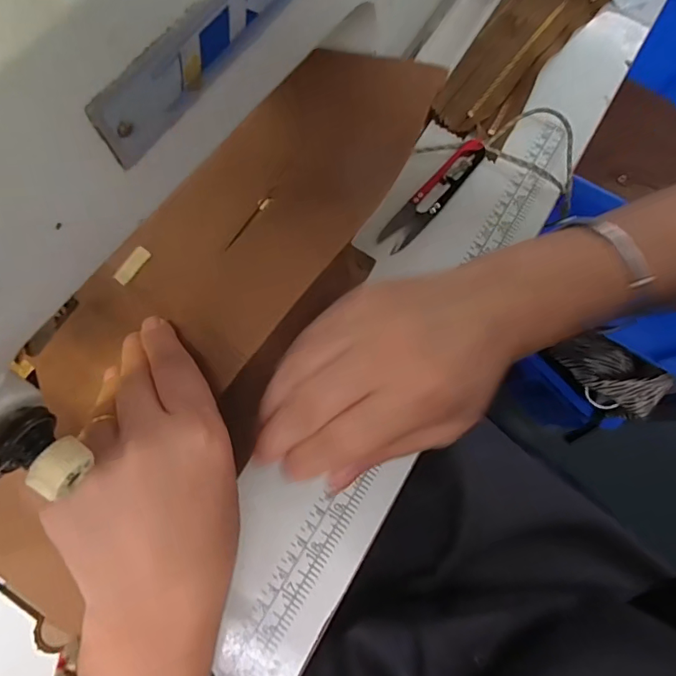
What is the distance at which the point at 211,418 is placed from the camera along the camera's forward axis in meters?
0.188

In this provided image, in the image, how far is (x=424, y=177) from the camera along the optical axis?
0.332 meters

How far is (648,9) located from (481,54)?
0.155m

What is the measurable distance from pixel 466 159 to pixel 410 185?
0.158 feet

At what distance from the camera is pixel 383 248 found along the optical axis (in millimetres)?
323

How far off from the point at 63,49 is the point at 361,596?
44.8cm

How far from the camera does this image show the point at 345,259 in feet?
1.010

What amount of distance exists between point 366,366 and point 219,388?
75mm

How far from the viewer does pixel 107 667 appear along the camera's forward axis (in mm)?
178

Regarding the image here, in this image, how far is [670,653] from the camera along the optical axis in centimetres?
22.4

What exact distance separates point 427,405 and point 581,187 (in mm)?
356

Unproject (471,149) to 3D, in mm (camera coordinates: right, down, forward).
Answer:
(97, -139, 339)

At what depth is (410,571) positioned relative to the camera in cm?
43.4

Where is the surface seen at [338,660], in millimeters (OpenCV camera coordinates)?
(0, 278, 401)

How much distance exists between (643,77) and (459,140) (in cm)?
52.7

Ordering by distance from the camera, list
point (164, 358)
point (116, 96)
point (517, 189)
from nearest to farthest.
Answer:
point (116, 96) → point (164, 358) → point (517, 189)

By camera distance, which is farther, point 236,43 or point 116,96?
point 236,43

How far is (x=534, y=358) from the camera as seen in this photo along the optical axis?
735mm

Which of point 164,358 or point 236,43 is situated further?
point 164,358

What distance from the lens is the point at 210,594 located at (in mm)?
195

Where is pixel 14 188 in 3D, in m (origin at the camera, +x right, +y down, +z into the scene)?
(-0.077, -0.036, 0.102)

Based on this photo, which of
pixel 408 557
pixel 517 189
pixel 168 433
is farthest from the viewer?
pixel 408 557

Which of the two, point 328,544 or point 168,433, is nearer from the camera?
point 168,433
